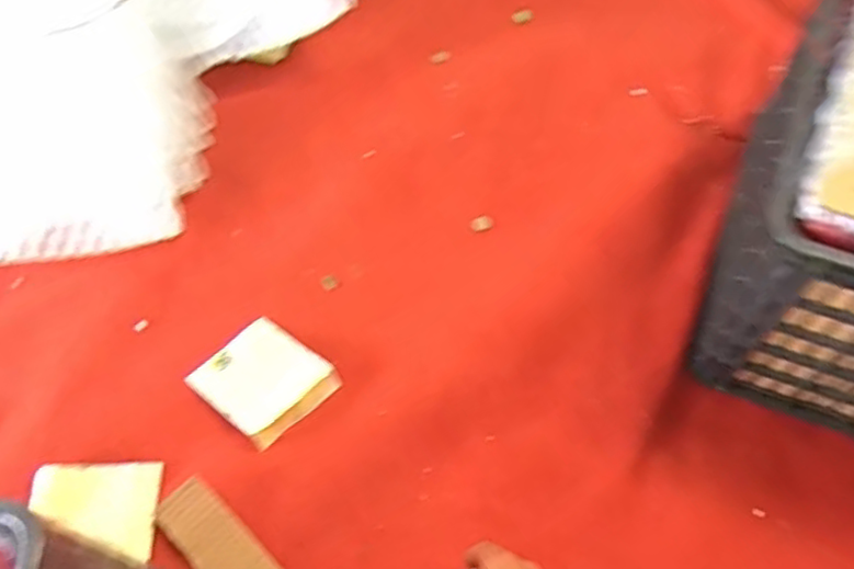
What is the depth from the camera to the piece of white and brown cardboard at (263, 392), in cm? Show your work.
Opposite edges: (221, 417), (306, 346)
Physical size across the view ≈ 13.2 cm
Size in the image = sqrt((306 - 221)^2 + (417 - 346)^2) = 111 px
Focal length ≈ 720 px
Distance from the camera = focal length * physical size / size in the image = 720 * 13.2 / 111 = 85.6 cm
